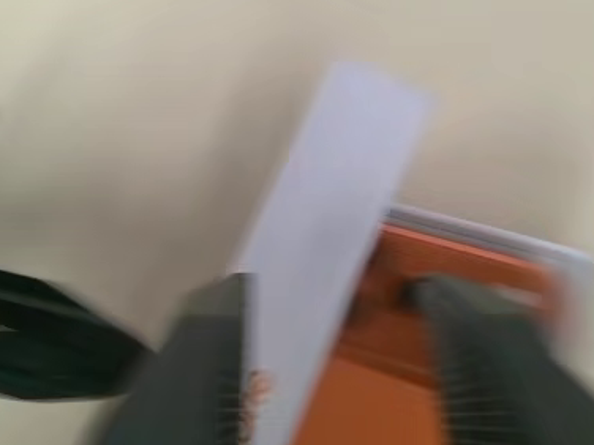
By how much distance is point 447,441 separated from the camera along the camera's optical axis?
84mm

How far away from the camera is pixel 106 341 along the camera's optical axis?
16.0cm

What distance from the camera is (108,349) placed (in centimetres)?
16.0

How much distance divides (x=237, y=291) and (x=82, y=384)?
8.9 centimetres

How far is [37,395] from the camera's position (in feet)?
0.517

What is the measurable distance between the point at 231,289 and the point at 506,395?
0.040 m

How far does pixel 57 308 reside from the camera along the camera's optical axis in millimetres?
162

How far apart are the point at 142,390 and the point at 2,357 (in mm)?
108

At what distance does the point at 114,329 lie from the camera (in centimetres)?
16.1

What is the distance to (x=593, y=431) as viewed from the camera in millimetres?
67

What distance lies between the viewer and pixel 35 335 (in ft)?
0.523

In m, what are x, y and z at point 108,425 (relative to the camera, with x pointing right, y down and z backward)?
(-0.020, 0.022, -0.066)

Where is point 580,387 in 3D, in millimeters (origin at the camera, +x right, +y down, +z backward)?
(32, 19, -70)

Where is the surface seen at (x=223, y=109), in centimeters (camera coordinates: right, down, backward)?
(-3.0, -4.6, -25.4)

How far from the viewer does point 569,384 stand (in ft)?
0.232
